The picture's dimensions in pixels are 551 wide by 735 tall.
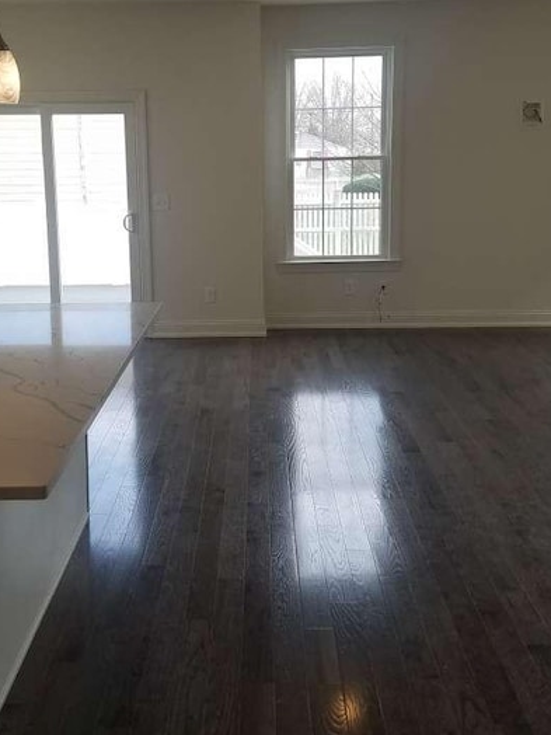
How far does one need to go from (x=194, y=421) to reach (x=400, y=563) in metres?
1.94

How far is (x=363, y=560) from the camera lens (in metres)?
3.32

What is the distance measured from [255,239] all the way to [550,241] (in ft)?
8.08

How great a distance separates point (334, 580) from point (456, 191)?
181 inches

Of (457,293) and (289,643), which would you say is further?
(457,293)

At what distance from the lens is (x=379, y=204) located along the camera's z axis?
23.3 feet

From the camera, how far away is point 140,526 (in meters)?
3.61

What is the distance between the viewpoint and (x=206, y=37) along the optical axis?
643 cm

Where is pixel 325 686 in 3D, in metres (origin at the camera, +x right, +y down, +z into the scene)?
(0.14, 0.92, 2.58)

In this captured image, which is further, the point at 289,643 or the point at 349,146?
the point at 349,146

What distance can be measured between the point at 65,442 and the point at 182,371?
404cm

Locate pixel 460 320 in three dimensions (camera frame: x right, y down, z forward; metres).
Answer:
(1.57, -0.41, 7.28)

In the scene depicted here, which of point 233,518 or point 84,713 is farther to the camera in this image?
point 233,518

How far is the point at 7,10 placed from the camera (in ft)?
20.7

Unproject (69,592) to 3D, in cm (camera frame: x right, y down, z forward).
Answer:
(-73, 79, 309)

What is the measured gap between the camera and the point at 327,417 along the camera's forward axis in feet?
16.4

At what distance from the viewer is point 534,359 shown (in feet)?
20.4

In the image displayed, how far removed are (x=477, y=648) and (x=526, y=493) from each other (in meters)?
1.31

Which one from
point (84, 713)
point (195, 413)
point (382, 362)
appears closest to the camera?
point (84, 713)

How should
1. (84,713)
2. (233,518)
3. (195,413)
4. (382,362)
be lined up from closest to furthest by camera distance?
(84,713) → (233,518) → (195,413) → (382,362)

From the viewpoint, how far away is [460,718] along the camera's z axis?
244 cm

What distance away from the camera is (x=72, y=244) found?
6.78 meters

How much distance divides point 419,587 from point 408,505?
0.69 meters
